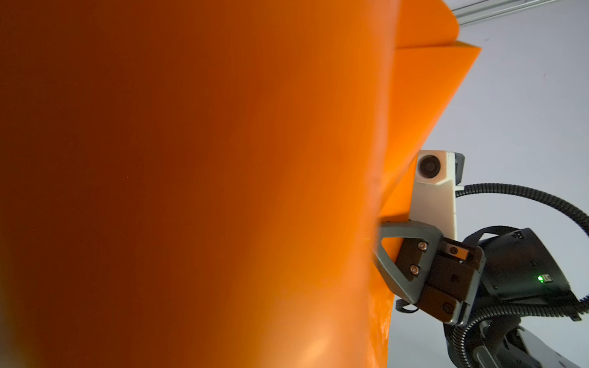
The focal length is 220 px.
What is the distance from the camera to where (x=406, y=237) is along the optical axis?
197 millimetres

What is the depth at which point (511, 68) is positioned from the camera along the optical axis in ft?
1.747

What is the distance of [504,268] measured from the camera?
23.4 centimetres

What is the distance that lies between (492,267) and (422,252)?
0.326 feet

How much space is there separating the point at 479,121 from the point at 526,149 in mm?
107

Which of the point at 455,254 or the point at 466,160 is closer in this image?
the point at 455,254

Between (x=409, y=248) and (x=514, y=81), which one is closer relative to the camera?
(x=409, y=248)

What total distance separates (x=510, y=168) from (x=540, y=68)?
210mm

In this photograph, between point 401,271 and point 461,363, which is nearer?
point 401,271

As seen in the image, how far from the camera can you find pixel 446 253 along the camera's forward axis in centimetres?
21.6

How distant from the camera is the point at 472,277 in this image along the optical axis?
0.192m

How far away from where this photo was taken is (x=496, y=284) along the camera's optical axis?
0.239 meters

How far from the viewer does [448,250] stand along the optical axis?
21.5 centimetres

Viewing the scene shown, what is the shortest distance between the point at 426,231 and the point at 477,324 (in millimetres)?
136

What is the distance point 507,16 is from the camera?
0.527m

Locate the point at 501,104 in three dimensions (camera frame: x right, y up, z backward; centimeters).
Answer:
(48.7, 17.7, -54.7)

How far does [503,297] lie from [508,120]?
0.484 m

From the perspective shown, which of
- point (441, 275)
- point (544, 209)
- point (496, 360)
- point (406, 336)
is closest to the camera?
point (441, 275)

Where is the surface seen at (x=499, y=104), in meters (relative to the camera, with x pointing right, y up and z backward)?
(0.485, 0.176, -0.548)

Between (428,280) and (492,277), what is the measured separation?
0.086 m

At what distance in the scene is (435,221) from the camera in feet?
0.765

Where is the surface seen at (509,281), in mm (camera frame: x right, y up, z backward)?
(211, -90, -233)

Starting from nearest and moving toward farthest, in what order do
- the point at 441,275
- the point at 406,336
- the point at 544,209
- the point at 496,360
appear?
1. the point at 441,275
2. the point at 496,360
3. the point at 544,209
4. the point at 406,336
